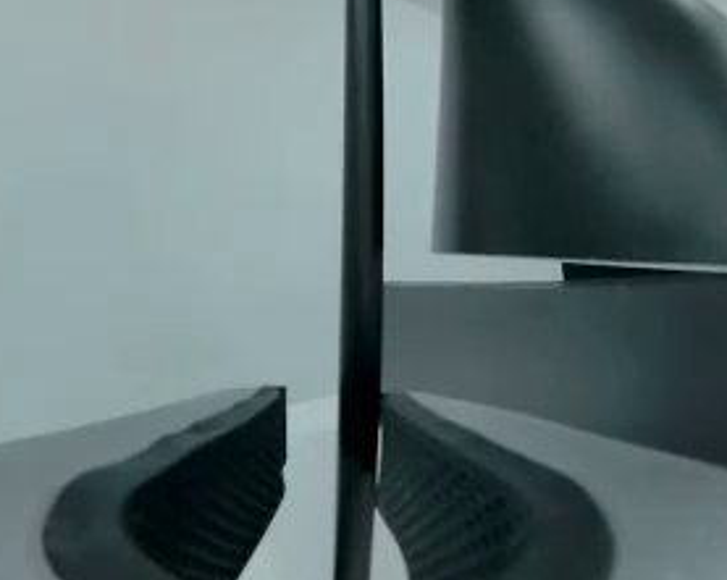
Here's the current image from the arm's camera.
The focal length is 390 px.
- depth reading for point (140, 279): 122.2 centimetres
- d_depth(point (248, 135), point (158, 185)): 19.1 centimetres
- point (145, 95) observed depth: 118.4 centimetres
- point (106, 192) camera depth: 113.6 centimetres
